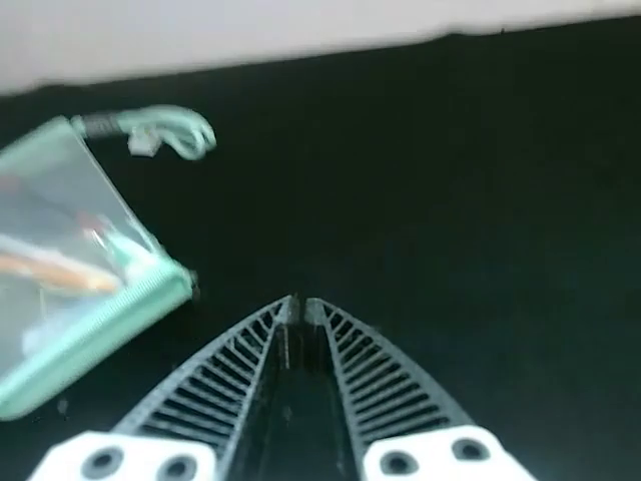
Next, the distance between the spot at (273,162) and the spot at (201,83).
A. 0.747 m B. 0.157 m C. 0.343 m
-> B.
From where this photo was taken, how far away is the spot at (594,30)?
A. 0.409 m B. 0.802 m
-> A.
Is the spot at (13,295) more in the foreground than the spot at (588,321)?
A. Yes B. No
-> B.
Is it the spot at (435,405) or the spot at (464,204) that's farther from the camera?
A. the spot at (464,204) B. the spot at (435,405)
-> A.
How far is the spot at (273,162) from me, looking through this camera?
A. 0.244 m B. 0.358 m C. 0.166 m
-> B.
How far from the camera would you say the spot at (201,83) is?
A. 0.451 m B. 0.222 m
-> A.
